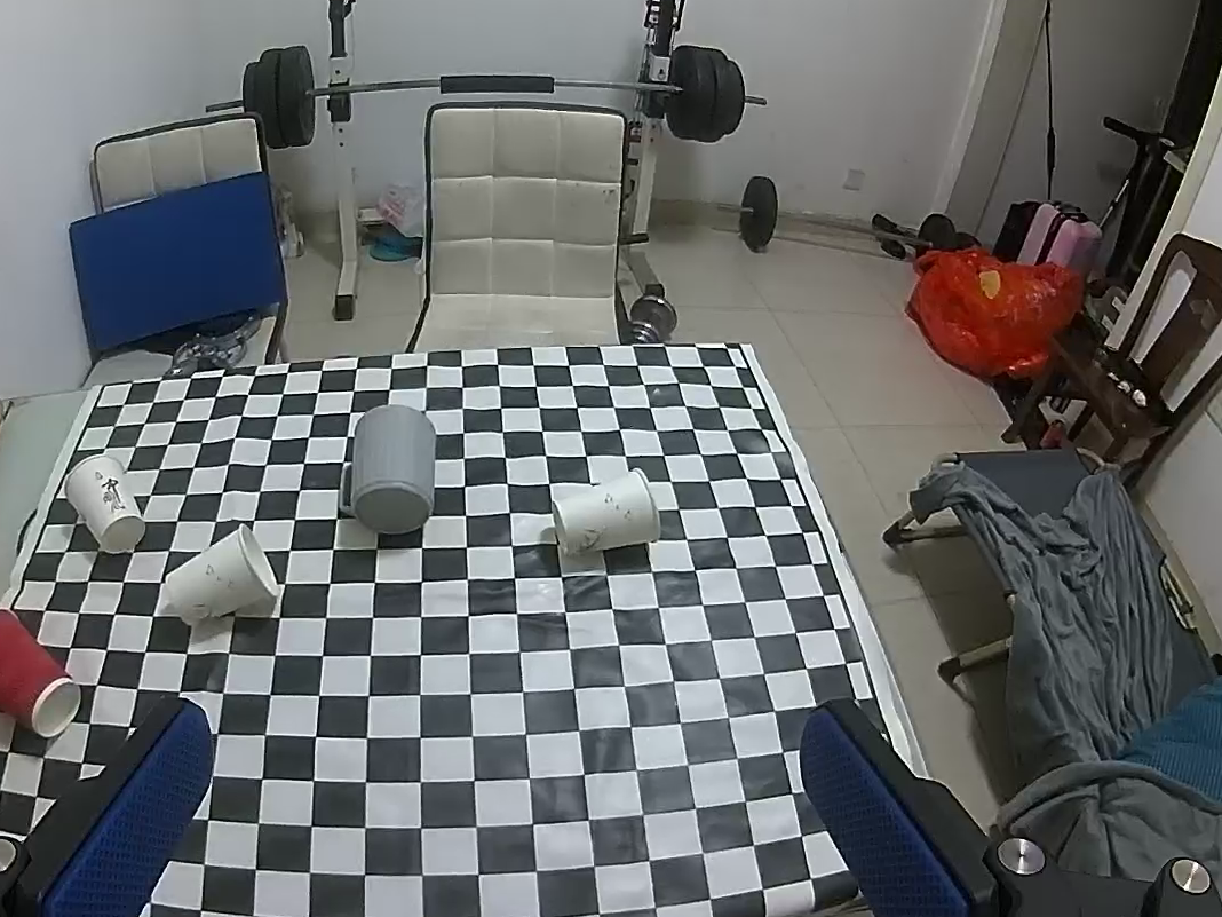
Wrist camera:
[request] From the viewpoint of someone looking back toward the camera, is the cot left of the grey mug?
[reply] yes
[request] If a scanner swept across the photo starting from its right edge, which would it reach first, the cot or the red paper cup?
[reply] the cot
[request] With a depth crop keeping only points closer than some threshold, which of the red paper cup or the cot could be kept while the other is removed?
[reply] the red paper cup
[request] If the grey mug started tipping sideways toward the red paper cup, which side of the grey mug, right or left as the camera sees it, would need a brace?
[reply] left
